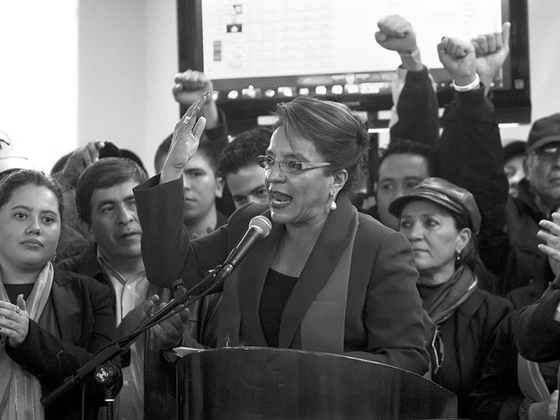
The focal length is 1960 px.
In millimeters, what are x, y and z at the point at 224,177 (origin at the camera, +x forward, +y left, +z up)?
(6934, 197, 115)

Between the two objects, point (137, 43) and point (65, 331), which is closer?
point (65, 331)

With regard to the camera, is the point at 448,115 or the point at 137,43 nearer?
the point at 448,115

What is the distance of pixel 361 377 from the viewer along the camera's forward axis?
366cm

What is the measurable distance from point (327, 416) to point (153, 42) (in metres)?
7.37

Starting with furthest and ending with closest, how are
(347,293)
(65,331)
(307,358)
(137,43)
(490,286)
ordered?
(137,43) → (490,286) → (65,331) → (347,293) → (307,358)

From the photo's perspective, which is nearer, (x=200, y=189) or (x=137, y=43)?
(x=200, y=189)

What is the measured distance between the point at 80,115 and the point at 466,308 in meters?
5.16

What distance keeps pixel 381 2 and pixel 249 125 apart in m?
0.76

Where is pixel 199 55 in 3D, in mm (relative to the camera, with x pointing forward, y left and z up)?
(7969, 329, 629)

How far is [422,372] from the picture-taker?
14.5ft

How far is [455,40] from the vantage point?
6582 millimetres

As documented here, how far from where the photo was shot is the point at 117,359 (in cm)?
530

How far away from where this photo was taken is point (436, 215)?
20.7 ft

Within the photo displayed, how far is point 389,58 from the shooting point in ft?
25.2

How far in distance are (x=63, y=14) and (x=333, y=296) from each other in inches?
262

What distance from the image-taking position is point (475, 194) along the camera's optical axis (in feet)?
22.1

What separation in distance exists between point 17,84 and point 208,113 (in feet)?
11.4

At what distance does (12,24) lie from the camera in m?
10.9

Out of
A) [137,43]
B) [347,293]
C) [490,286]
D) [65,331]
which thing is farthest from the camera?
[137,43]

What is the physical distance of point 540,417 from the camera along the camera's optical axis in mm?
5262

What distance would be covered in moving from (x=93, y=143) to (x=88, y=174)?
46.2 inches

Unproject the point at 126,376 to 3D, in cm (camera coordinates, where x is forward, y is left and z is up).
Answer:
(568, 45, -48)
